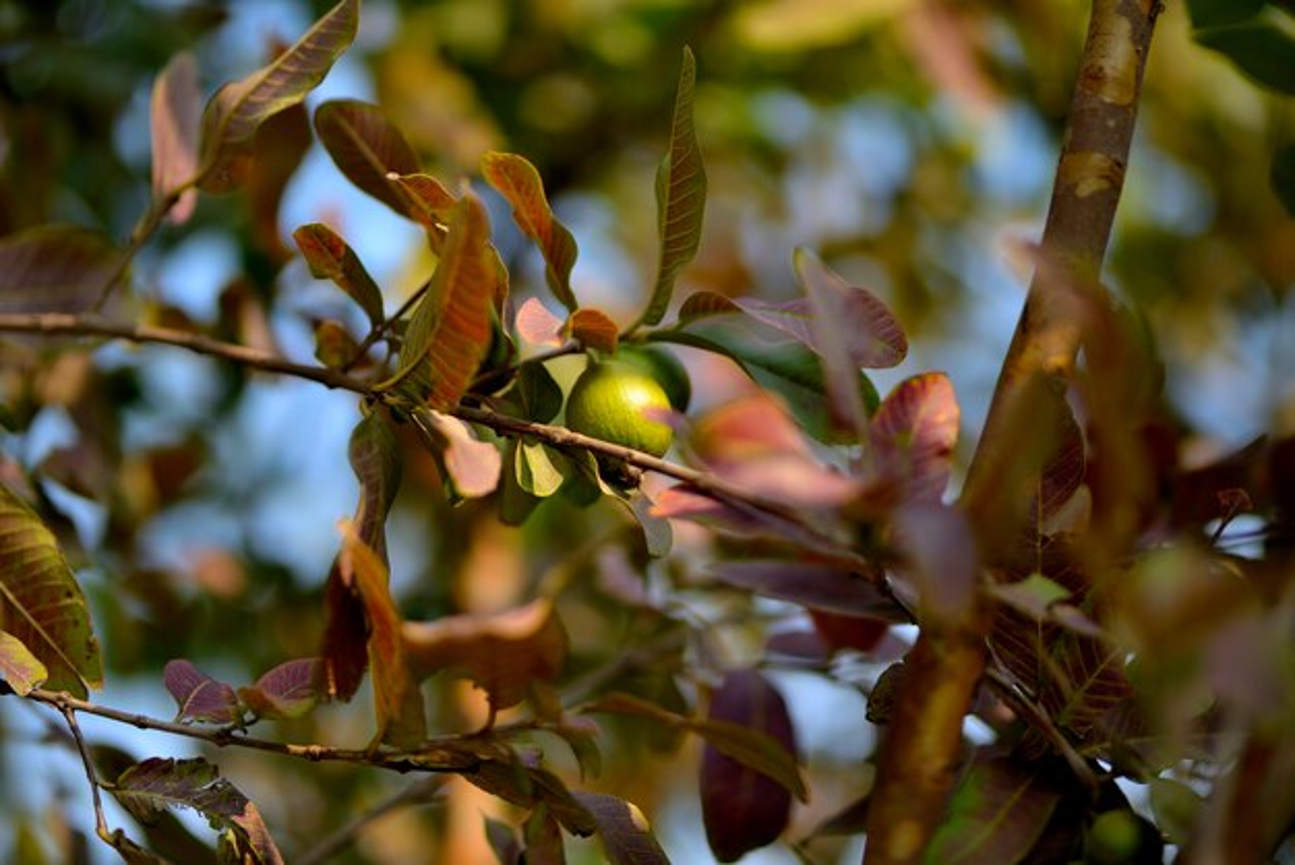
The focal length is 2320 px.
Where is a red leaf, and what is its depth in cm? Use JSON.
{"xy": [176, 133], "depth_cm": 84.8}
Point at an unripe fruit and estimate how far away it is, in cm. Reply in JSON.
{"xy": [619, 408], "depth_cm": 76.5}
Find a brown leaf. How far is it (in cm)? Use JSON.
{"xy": [491, 648], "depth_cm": 65.0}
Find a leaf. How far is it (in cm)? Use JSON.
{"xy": [677, 197], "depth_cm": 75.0}
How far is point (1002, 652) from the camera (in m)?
0.721
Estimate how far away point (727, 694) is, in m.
0.951
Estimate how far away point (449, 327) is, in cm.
70.3
